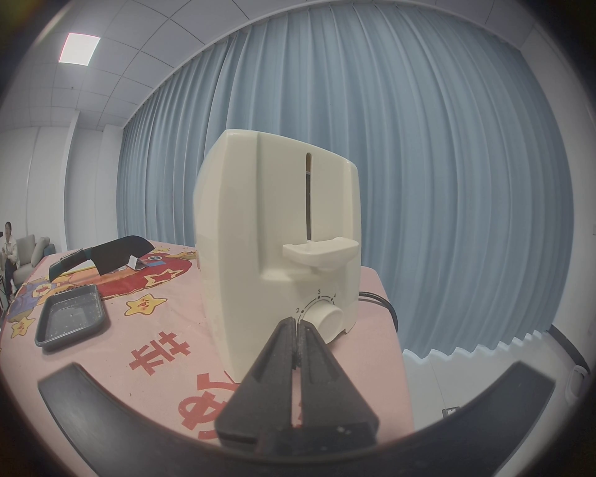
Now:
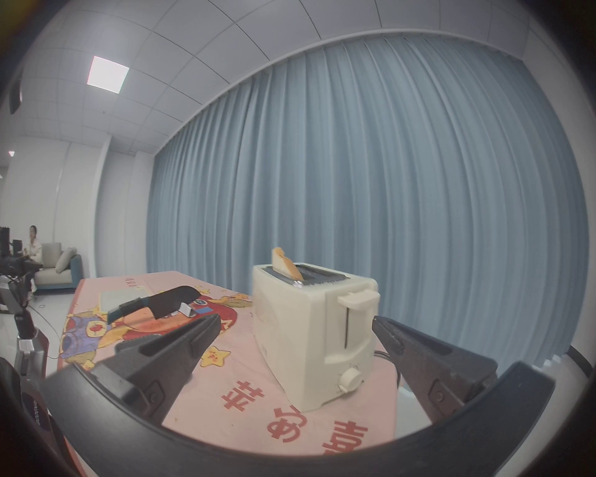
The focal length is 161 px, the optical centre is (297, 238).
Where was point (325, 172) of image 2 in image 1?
[300, 127]
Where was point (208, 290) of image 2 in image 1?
[168, 248]
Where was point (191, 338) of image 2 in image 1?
on the gripper
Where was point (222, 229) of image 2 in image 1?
[191, 194]
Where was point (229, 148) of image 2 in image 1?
[199, 109]
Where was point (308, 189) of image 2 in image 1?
hidden
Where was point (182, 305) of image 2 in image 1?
[131, 258]
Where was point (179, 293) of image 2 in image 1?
[126, 243]
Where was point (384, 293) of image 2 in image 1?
[364, 249]
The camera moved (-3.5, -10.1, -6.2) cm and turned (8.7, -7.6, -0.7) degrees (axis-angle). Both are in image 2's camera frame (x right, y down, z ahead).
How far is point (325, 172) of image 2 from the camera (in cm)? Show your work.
Same point in image 1: (300, 127)
Lens distortion: too large to triangulate
Depth by eye ~ 95.9 cm
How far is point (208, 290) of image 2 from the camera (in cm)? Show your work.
Same point in image 1: (168, 248)
Lens distortion: too large to triangulate
Depth by eye ~ 59.9 cm
